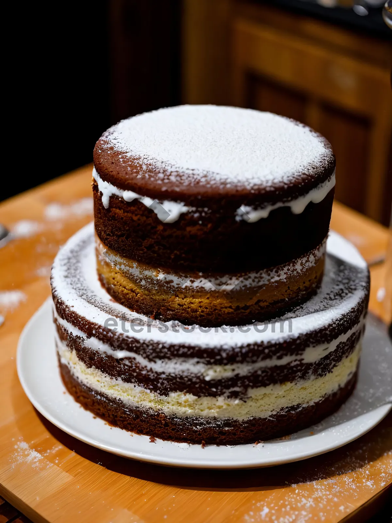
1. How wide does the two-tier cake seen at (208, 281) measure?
0.235 m
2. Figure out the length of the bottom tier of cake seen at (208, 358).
0.212 m
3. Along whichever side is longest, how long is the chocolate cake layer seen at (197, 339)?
0.217 m
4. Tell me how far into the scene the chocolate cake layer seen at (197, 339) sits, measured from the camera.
0.674 m
